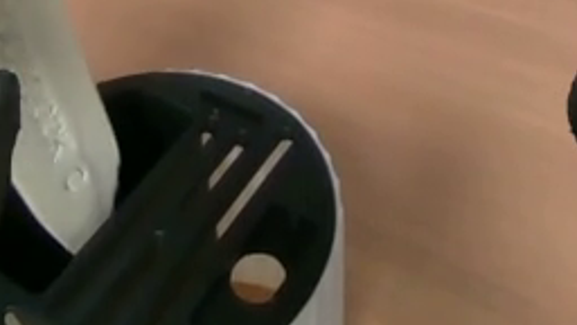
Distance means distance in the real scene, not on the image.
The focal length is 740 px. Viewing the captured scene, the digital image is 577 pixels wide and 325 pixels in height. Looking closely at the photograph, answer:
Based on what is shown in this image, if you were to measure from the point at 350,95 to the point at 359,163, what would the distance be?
0.070 meters

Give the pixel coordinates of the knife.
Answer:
[12,19]

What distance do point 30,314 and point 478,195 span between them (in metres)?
0.346

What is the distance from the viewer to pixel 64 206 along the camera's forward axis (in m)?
0.286

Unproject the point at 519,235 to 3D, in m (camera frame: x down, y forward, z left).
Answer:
(0.048, 0.501, -0.151)

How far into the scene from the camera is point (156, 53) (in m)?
0.630

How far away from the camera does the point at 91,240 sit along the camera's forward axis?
28.2cm

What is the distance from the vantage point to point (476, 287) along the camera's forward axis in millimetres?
479

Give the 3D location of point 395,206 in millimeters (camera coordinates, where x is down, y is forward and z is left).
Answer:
(30, 521, -73)

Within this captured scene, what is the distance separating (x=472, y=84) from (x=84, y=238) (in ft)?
1.261

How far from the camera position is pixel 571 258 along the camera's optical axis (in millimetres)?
488

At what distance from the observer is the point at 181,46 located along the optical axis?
2.093 feet

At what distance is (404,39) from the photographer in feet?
2.072

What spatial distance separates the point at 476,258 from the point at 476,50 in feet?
0.661

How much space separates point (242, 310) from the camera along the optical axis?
0.902ft

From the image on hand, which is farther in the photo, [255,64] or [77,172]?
[255,64]
